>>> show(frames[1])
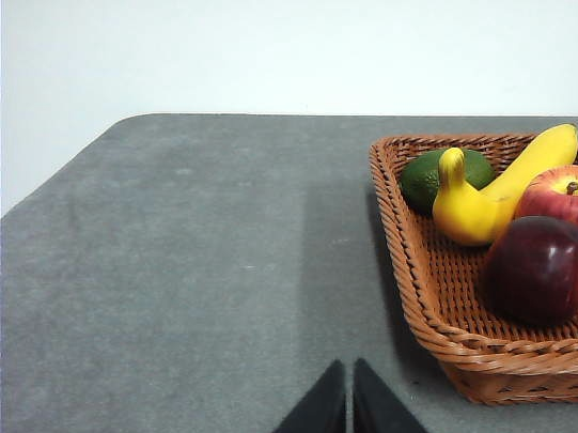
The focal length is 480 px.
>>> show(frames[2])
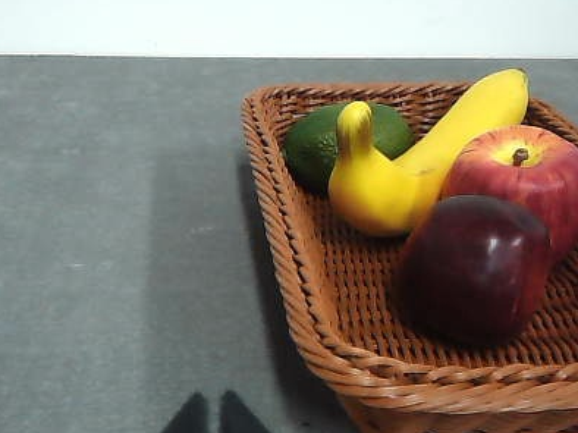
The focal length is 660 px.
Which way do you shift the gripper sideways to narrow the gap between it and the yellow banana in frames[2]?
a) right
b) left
a
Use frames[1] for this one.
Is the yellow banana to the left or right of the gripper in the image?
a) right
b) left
a
